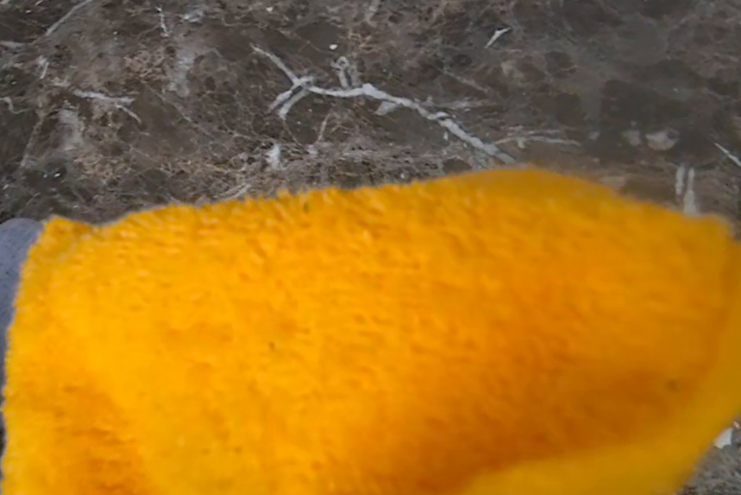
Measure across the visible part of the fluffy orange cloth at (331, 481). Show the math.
Actual size ~ 10.7 cm
Edges: (4, 481), (682, 481)
Size in pixels = 682 - 4 = 678 px
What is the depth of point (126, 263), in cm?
9.4
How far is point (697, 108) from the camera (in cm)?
31.8
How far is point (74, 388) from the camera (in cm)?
10.0
